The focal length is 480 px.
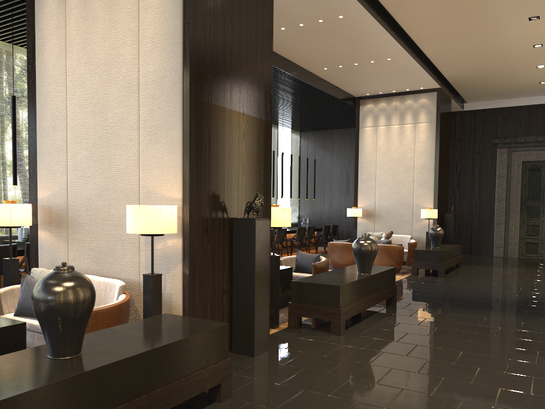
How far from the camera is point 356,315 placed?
5.82 m

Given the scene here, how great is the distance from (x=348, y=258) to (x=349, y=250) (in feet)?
0.55

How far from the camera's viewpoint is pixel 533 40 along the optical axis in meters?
8.90

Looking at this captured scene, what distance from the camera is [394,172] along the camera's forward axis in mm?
12051

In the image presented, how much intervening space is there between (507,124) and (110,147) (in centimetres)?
1225

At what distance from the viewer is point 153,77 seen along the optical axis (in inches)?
160

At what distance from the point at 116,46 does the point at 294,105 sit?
28.2 ft

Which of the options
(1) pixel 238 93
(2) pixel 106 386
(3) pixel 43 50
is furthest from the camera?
(3) pixel 43 50

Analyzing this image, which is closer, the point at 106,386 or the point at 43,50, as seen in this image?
the point at 106,386

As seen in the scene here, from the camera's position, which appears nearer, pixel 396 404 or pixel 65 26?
pixel 396 404

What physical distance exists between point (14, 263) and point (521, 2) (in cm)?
761

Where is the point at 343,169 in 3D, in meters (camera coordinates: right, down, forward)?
(2.34, -1.14, 15.99)

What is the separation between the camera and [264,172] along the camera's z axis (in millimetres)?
4801

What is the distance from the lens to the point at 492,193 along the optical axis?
13.6 meters

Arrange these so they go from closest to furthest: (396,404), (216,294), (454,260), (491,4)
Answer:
(396,404)
(216,294)
(491,4)
(454,260)

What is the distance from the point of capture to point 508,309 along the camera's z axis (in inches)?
247

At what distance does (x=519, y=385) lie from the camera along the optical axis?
352 centimetres

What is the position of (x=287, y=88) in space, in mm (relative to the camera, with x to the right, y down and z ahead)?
(337, -2552, 10815)

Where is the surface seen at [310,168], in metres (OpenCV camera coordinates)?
(1.29, -1.22, 16.61)

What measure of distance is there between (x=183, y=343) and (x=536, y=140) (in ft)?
42.5

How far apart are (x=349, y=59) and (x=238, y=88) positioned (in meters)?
5.65

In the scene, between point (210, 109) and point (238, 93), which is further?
point (238, 93)

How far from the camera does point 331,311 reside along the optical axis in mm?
4934
